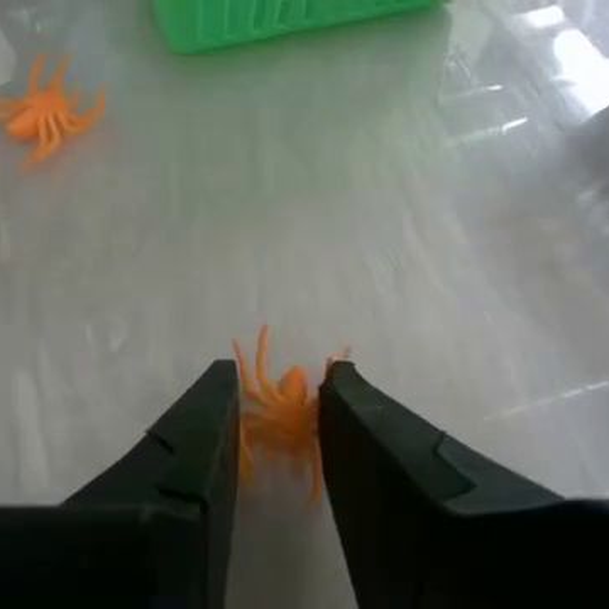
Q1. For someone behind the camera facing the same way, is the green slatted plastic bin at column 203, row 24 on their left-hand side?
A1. yes

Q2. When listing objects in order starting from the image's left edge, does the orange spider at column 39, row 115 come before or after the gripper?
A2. before

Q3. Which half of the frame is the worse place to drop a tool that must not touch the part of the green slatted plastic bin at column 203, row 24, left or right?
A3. left

